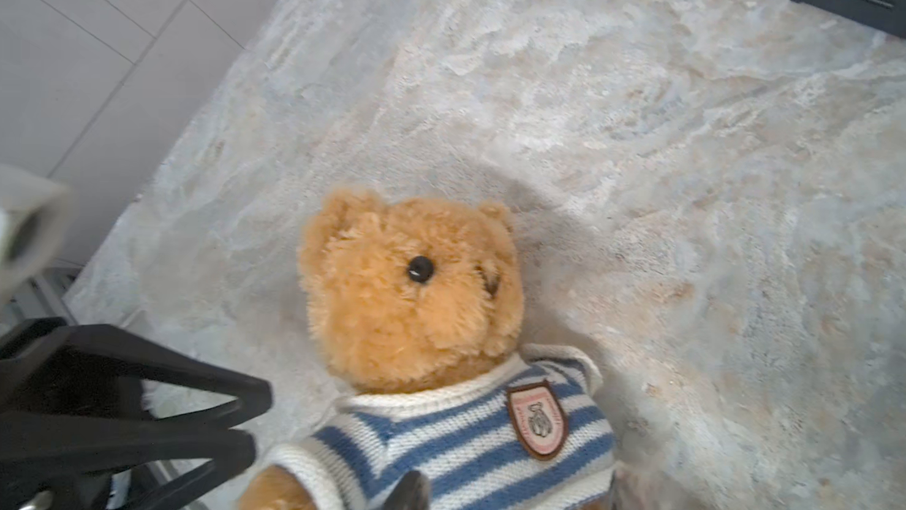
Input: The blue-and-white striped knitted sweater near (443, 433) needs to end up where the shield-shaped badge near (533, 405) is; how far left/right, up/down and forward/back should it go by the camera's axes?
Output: 4.2 cm right, then 0.5 cm up, then 2.0 cm forward
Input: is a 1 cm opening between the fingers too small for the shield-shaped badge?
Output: Yes
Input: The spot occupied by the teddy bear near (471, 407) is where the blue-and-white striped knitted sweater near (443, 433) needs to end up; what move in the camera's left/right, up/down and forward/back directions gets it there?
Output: 1.2 cm right, then 0.8 cm up, then 0.9 cm forward
